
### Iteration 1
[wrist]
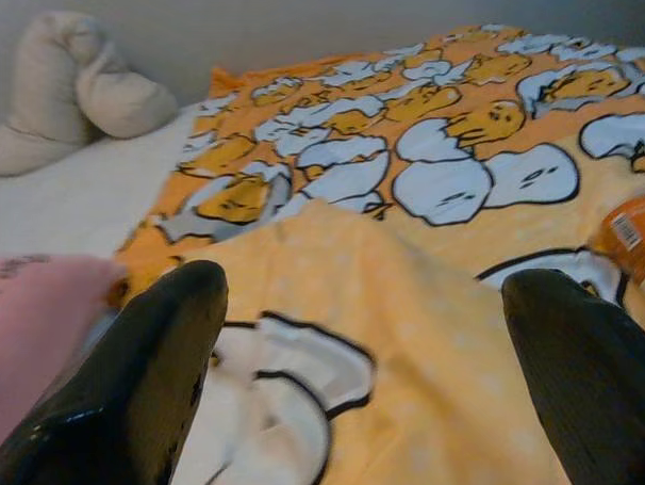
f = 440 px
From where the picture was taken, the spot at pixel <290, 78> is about 1184 millimeters away.
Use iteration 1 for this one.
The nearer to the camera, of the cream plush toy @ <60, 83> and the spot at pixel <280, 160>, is the spot at pixel <280, 160>.
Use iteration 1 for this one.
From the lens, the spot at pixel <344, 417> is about 261 millimeters away.

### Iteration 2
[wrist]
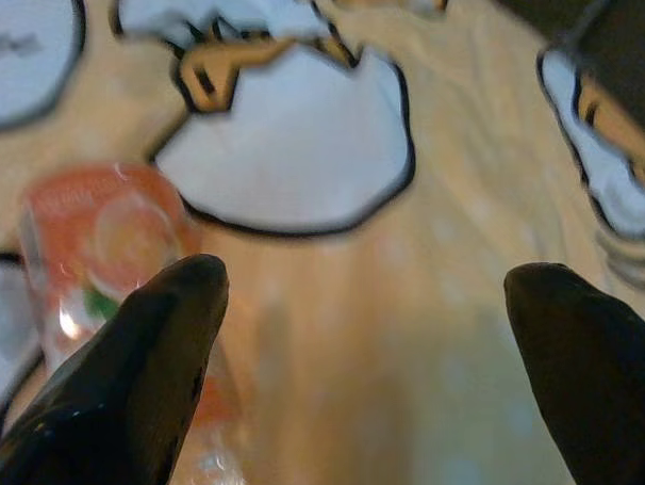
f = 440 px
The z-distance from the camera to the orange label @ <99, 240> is 161 millimeters.
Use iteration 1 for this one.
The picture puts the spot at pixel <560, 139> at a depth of 503 millimeters.

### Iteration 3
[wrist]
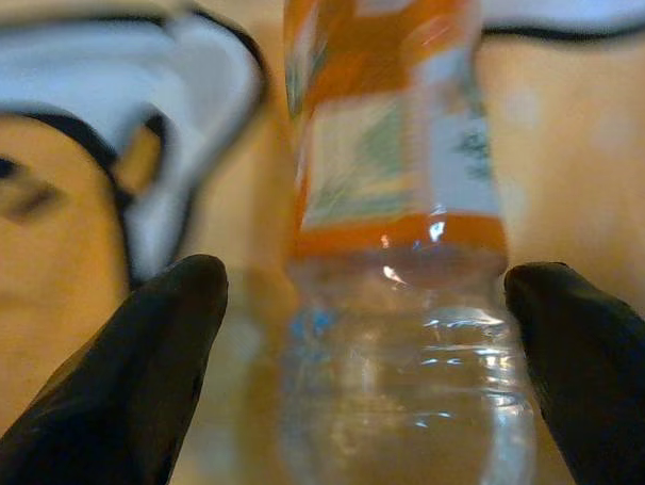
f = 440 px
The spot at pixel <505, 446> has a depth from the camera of 83 millimeters.
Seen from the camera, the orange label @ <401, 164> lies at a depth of 85 millimeters.
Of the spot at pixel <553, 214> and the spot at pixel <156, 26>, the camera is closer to the spot at pixel <553, 214>.
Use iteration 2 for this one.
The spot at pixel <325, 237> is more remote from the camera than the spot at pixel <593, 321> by 128 millimeters.
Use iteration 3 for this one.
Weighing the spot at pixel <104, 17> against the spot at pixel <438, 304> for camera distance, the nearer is the spot at pixel <438, 304>.
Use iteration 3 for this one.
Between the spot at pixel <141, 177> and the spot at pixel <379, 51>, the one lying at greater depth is the spot at pixel <141, 177>.
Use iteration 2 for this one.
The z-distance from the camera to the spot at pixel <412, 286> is 193 millimeters.
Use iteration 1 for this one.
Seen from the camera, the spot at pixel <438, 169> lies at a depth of 542 millimeters.
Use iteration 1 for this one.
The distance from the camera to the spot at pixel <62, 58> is 1109 millimeters.
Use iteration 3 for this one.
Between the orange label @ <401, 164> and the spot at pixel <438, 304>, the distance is 29 millimeters.
